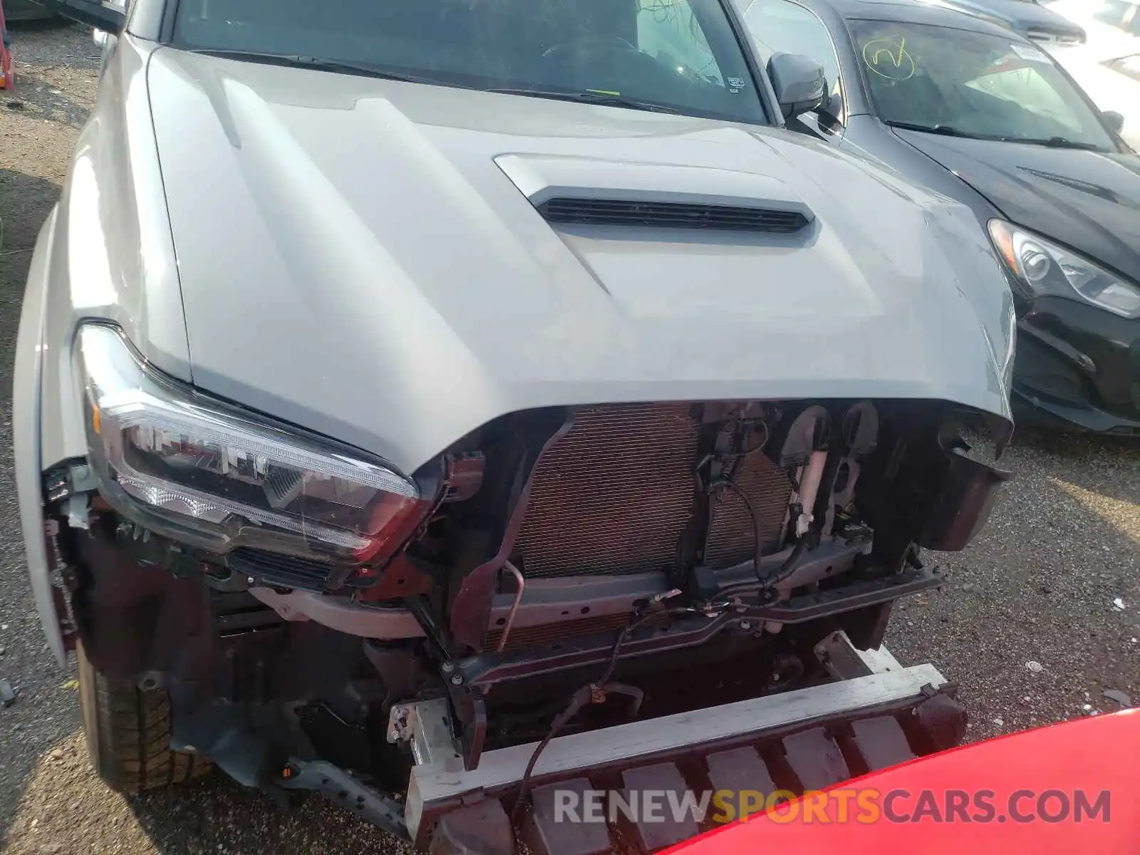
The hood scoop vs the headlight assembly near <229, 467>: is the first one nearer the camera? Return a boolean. False
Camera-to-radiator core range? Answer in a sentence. The radiator core sits about 2.17 metres away.
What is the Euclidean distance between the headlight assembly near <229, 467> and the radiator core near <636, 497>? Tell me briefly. 0.69 metres or so.
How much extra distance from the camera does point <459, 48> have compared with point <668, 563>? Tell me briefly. Looks like 0.51 metres.
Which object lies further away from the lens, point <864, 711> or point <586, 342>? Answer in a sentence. Point <864, 711> sits farther back.
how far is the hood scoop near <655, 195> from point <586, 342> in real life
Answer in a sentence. The distance is about 0.44 metres.
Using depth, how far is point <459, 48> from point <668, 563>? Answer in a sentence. My estimate is 1.21 metres.
